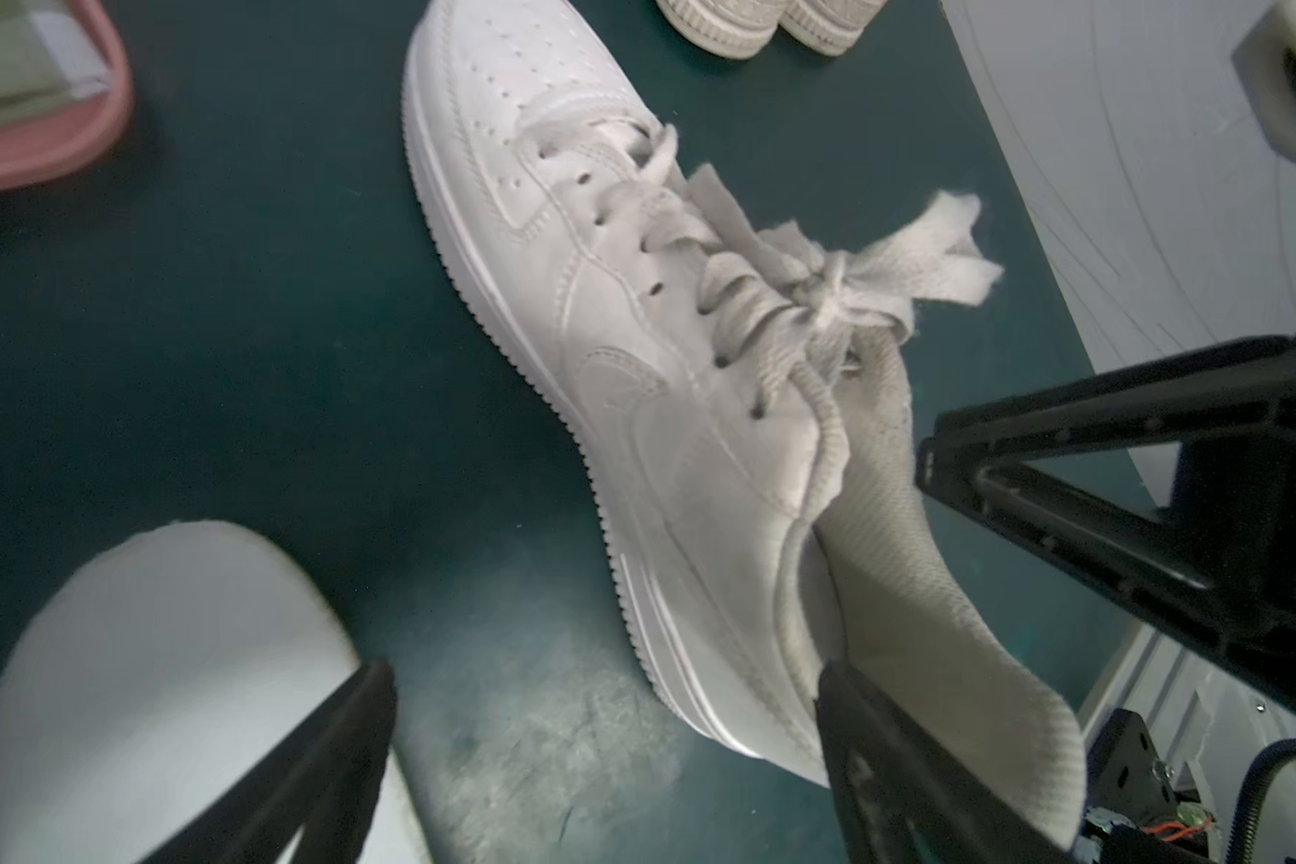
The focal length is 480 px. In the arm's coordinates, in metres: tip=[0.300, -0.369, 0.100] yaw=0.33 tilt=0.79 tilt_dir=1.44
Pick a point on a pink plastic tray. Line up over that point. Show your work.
Pink plastic tray: at (50, 151)
Going straight down, the gripper lands at: (513, 627)
Offset right in the image ≈ -0.133 m
Offset up in the image ≈ 0.124 m
Image right, in the arm's axes = (cos(yaw), sin(yaw)) = (cos(0.33), sin(0.33)) = (0.946, 0.324)
Image up, in the arm's axes = (-sin(yaw), cos(yaw)) = (-0.324, 0.946)
Move = offset right * image right + offset up * image up = -0.133 * (0.946, 0.324) + 0.124 * (-0.324, 0.946) = (-0.166, 0.074) m
Target = tip + move = (0.300, -0.369) + (-0.166, 0.074) = (0.134, -0.295) m
Distance to move = sqrt((-0.166)^2 + 0.074^2) = 0.182 m
Lined up before the move (within 0.02 m)? 0.182 >= 0.02, so no
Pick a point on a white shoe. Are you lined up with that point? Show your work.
White shoe: at (833, 34)
Going straight down, the gripper lands at: (513, 627)
Offset right in the image ≈ 0.161 m
Offset up in the image ≈ 0.286 m
Image right, in the arm's axes = (cos(yaw), sin(yaw)) = (cos(0.33), sin(0.33)) = (0.946, 0.324)
Image up, in the arm's axes = (-sin(yaw), cos(yaw)) = (-0.324, 0.946)
Move = offset right * image right + offset up * image up = 0.161 * (0.946, 0.324) + 0.286 * (-0.324, 0.946) = (0.060, 0.323) m
Target = tip + move = (0.300, -0.369) + (0.060, 0.323) = (0.360, -0.046) m
Distance to move = sqrt(0.060^2 + 0.323^2) = 0.329 m
Lined up (within 0.02 m)? 0.329 >= 0.02, so no
